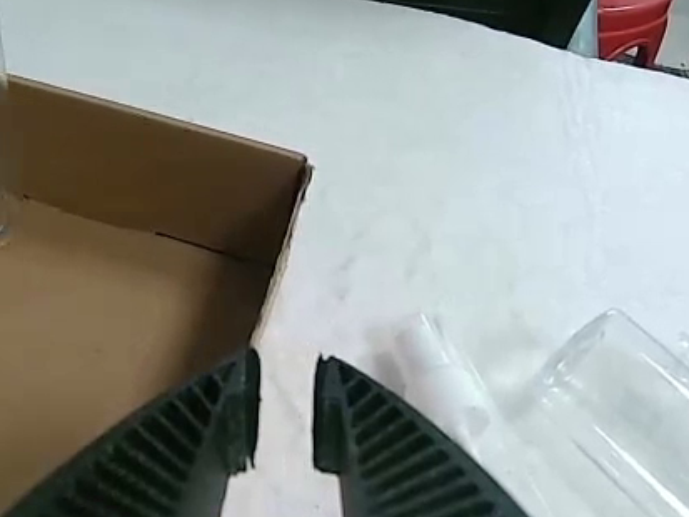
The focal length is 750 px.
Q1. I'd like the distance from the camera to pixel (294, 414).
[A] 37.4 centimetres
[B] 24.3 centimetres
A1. B

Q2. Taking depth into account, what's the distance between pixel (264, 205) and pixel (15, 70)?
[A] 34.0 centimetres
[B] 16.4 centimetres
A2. B

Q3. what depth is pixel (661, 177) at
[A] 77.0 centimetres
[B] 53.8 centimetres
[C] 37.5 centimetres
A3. C

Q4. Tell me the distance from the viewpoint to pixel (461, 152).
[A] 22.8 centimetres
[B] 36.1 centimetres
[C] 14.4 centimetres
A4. B

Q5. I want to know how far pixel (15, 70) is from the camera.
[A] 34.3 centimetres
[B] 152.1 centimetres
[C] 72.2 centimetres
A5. A

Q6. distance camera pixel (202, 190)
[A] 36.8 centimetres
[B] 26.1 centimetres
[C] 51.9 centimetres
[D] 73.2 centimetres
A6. B

